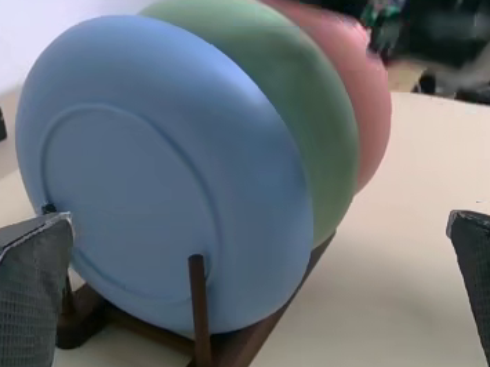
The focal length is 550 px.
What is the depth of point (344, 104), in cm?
29.1
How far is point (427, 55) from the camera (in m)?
0.232
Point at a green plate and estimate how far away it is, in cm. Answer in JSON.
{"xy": [271, 48], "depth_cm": 27.4}
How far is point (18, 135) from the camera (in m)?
0.303
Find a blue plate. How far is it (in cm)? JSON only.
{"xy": [148, 138], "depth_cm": 24.8}
